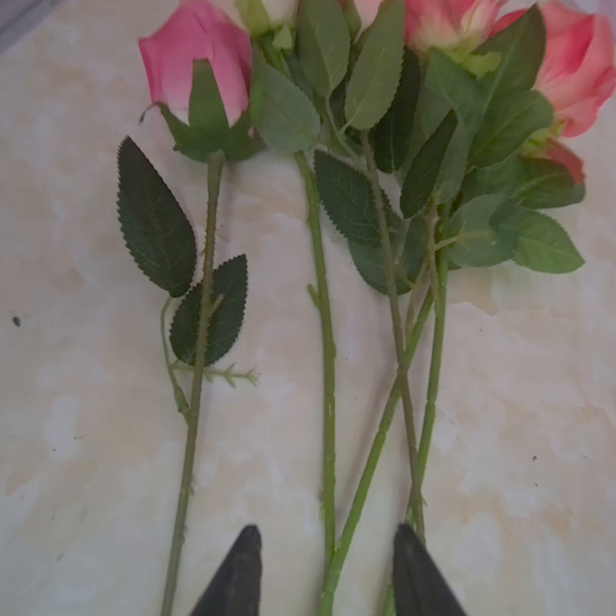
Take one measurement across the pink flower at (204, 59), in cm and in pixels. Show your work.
Real size ≈ 4.8 cm
Opposite edges: (142, 55), (250, 63)
Apparent size = √((250 − 142)² + (63 − 55)²) = 108 px
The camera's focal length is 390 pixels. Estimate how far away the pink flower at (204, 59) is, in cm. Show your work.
Depth = focal length × real size ÷ apparent size = 390 × 4.8 ÷ 108 = 17.3 cm
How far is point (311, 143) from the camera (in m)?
0.22
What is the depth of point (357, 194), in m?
0.20
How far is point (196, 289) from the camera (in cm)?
18.5
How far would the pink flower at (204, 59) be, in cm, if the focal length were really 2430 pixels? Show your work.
Depth = focal length × real size ÷ apparent size = 2430 × 4.8 ÷ 108 = 108.0 cm
